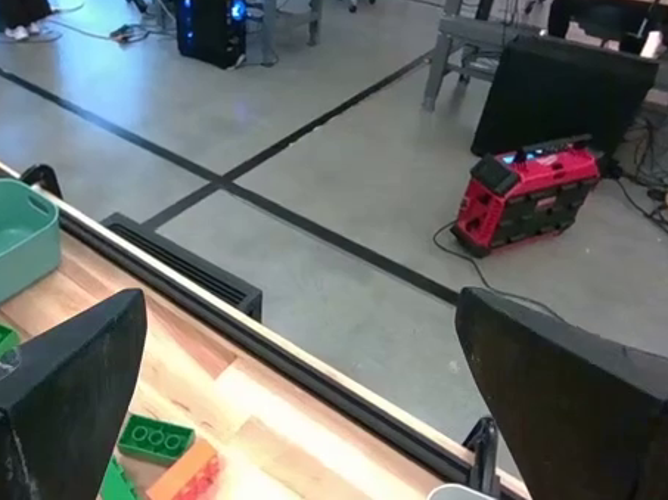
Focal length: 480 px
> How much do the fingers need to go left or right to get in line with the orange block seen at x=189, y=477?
Should be 7.7 cm to the left.
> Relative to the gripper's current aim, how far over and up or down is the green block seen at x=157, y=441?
11.4 cm to the left and 28.3 cm down, roughly.
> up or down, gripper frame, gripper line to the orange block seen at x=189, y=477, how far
Looks like 28.0 cm down.
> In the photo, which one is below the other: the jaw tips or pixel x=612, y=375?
Pixel x=612, y=375 appears below the jaw tips in the photo.
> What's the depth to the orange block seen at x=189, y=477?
The camera is 40.2 cm from the orange block seen at x=189, y=477.
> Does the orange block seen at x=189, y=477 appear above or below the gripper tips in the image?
The orange block seen at x=189, y=477 appears below the gripper tips in the image.
